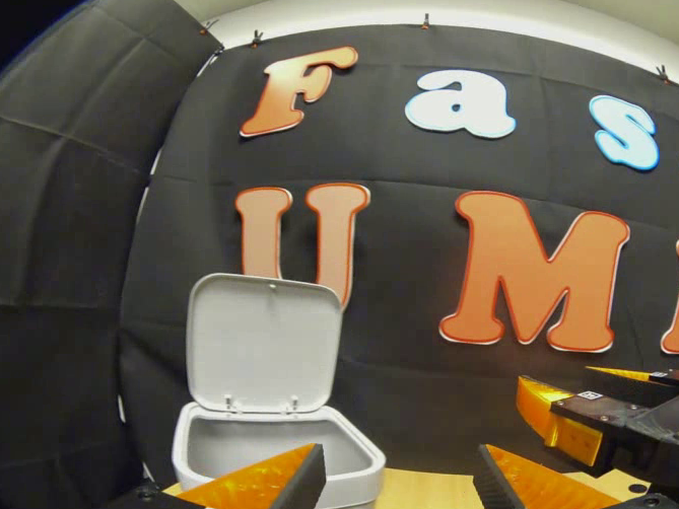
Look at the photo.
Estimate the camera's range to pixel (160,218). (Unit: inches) 30.2 in
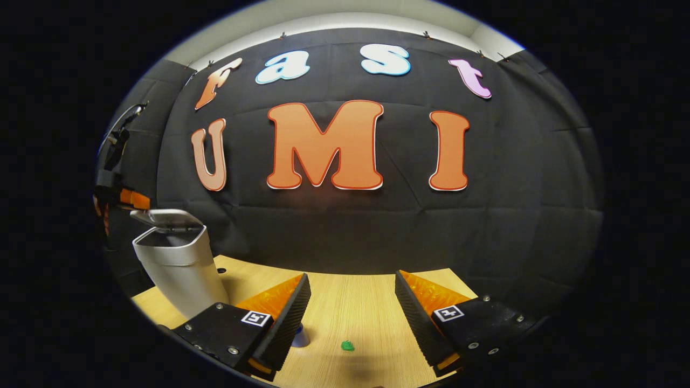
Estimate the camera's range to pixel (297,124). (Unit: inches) 18.2 in
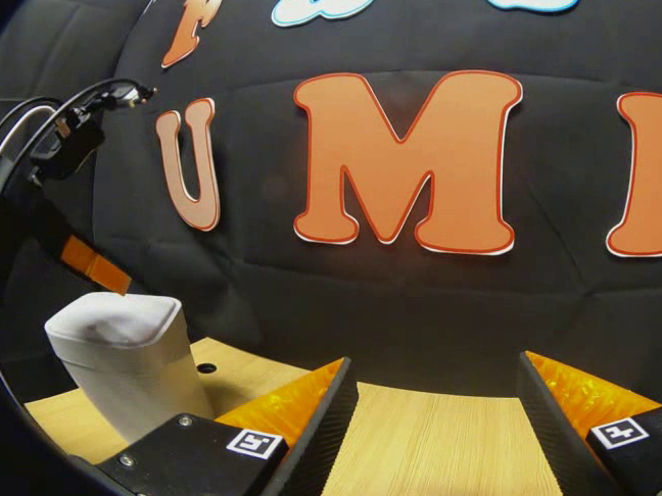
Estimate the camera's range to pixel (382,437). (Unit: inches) 19.4 in
